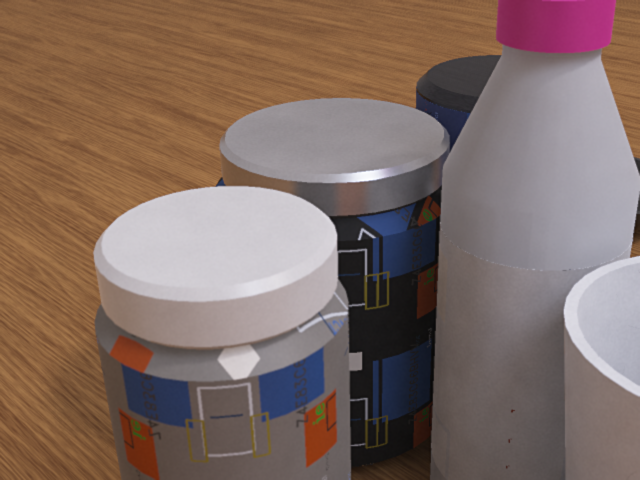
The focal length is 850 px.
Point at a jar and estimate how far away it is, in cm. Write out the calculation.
Location: (225, 338)
Edges: (96, 335), (348, 332)
Size in pixels = √((348 - 96)² + (335 - 332)²) = 252 px
Real size ≈ 5.7 cm
Depth = focal length × real size / size in pixels = 850 × 5.7 / 252 = 19.2 cm
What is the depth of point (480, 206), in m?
0.231
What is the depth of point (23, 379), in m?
0.365
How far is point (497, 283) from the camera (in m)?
0.237
